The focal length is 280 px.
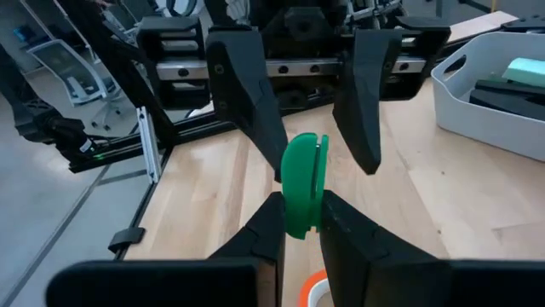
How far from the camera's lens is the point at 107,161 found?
0.645 metres

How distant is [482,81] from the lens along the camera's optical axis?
37.9 centimetres

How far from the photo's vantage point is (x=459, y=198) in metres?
0.308

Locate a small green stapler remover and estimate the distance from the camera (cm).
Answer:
(300, 184), 9.9 cm

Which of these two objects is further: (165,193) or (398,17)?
(165,193)

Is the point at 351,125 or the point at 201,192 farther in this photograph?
the point at 201,192

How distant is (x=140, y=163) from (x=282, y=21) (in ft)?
7.972

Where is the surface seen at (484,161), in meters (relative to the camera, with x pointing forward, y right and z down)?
(0.332, 0.258, 0.009)

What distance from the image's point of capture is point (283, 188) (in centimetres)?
10.1

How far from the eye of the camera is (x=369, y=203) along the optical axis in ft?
1.120

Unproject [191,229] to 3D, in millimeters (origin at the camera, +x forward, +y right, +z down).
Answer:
(405, -120, 111)

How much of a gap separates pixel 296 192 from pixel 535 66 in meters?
0.422

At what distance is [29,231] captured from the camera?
6.710ft

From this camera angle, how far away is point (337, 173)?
15.56 inches

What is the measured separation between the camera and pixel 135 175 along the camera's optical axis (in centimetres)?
216.3

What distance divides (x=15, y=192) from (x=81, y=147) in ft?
9.328

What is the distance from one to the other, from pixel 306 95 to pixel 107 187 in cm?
241.2

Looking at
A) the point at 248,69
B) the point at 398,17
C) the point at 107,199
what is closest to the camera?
the point at 248,69
